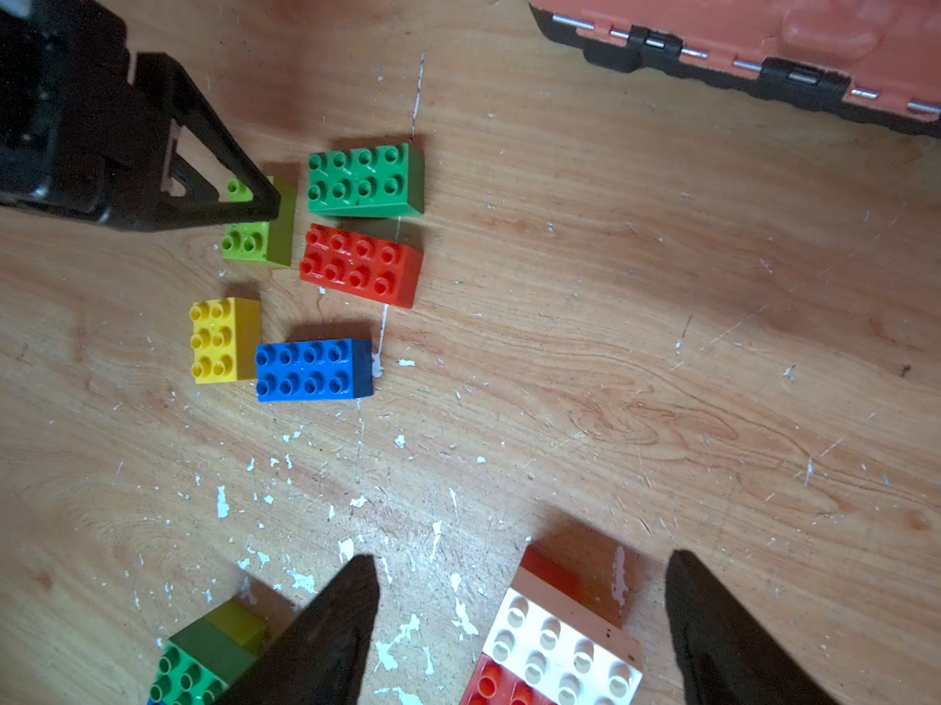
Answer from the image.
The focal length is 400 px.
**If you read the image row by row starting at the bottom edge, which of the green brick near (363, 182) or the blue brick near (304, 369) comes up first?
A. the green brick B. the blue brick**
B

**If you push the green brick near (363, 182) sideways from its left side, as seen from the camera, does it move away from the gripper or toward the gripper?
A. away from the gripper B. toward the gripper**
B

